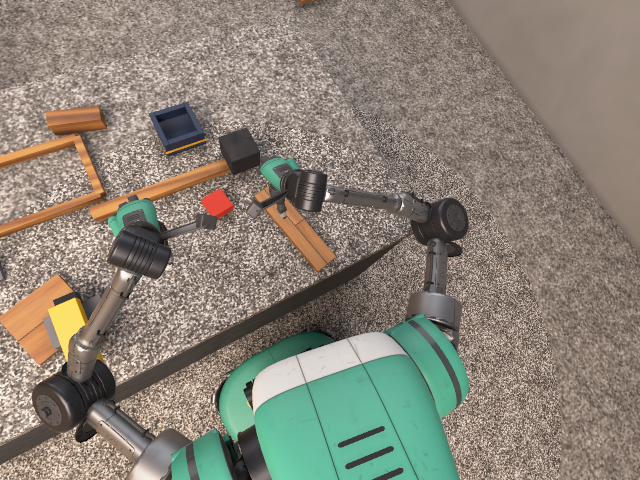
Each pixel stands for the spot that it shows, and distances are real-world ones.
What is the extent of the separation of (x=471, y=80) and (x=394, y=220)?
187.1 centimetres

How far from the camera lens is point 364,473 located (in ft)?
1.200

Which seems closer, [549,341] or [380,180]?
[380,180]

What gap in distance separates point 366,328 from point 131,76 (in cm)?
145.5

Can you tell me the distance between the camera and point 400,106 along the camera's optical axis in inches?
91.28

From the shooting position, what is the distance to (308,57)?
1319 millimetres

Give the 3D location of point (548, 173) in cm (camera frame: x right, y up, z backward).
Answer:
(149.1, 43.4, -235.3)

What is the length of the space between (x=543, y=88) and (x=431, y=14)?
0.962m

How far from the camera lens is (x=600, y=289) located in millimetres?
2142

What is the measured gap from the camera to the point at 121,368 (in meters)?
0.906

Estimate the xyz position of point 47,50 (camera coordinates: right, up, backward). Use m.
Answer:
(-1.524, 1.060, -2.016)

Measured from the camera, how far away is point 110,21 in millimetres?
2147

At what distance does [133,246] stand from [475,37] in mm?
2970

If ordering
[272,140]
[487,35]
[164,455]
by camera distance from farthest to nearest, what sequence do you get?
1. [487,35]
2. [272,140]
3. [164,455]

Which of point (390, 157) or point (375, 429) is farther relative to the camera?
point (390, 157)

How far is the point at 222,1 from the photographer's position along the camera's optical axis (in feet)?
7.678

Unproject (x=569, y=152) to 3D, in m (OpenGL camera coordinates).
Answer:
(1.655, 0.580, -2.391)

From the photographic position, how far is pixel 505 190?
2.251 metres

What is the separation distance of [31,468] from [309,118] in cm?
173.6

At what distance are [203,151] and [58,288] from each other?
21.47 inches

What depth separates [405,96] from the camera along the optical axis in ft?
7.715

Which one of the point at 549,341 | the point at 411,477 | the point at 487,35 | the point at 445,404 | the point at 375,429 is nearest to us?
the point at 411,477

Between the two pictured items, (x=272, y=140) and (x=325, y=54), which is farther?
(x=325, y=54)
